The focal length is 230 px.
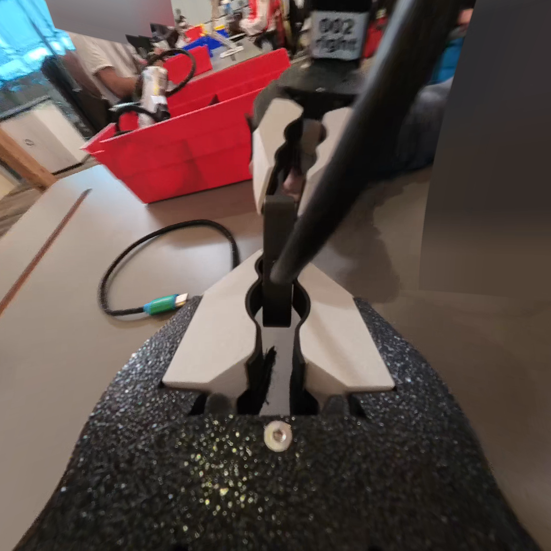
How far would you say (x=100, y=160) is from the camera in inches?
12.81

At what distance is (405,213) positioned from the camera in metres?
0.228

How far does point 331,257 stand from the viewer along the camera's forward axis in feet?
0.719

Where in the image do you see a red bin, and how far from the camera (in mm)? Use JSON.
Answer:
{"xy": [178, 155], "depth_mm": 316}

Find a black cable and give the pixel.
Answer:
(343, 149)

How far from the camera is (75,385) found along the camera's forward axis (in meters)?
0.206

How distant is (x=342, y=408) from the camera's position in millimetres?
58

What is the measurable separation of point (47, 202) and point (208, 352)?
0.731 m

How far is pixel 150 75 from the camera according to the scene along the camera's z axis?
33.7 centimetres

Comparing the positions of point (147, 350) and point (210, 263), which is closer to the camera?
point (147, 350)

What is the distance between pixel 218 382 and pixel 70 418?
0.698ft

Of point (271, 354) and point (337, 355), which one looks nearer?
point (337, 355)

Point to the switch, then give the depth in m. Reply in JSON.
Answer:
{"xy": [277, 301], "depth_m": 0.103}

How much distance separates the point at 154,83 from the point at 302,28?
3630mm

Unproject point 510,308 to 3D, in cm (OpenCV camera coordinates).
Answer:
(15.5, 2.2, 15.2)

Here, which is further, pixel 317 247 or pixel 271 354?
pixel 271 354

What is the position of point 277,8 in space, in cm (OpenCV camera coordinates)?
(2.5, -272.6, 236.0)

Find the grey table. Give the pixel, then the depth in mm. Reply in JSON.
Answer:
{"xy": [74, 343], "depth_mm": 239}

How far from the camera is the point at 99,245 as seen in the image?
352 mm

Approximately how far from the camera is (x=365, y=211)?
24.6 centimetres

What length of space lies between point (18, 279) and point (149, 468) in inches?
18.96
